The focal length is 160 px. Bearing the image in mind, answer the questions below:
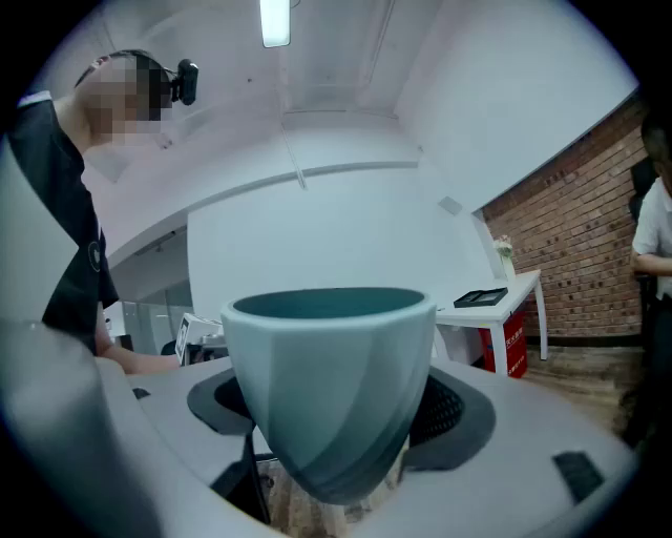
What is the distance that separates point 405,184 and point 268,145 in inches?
53.96

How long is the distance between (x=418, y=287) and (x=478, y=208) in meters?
0.945

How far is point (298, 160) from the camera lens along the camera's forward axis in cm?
119.9

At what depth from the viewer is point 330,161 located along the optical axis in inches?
48.24

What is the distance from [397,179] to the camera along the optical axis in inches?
52.55

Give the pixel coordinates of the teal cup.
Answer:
(331,388)

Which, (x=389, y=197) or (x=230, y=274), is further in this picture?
(x=389, y=197)

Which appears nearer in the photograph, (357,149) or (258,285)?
(258,285)

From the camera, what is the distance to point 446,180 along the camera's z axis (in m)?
1.279

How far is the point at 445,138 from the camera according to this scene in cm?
107.1

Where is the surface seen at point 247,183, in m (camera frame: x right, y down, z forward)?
(-0.742, -0.721, 1.113)

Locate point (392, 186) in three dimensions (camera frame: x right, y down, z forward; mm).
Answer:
(504, -766, 1304)

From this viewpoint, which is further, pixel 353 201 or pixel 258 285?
pixel 353 201

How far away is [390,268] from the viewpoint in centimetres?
113.5

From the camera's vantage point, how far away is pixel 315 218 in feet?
3.770

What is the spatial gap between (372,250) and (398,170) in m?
0.938

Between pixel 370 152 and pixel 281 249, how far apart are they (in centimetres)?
122.4

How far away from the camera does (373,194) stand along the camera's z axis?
1257 millimetres
